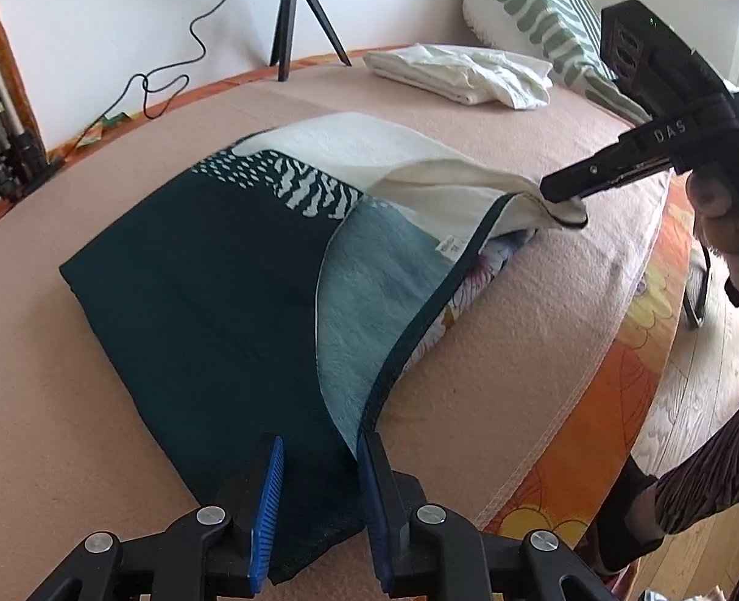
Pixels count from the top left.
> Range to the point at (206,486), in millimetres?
Estimated at 115mm.
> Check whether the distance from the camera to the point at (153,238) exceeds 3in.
yes
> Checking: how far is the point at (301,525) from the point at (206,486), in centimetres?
Best guess: 3.9cm.
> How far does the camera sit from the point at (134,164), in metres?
The camera is 0.298m from the point at (134,164).
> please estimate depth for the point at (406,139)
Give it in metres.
0.268m, roughly.
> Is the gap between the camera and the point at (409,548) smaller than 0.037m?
no
